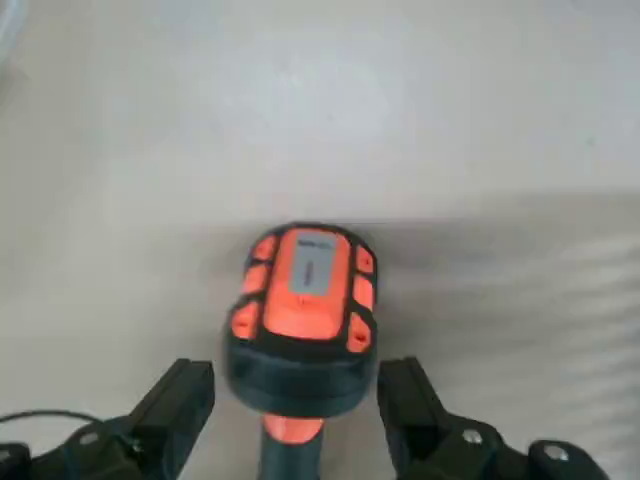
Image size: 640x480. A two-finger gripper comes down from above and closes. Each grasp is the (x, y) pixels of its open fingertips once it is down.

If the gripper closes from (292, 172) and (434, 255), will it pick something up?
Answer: No

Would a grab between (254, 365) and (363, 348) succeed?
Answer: No

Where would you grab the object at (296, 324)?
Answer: [[223, 293], [380, 374]]

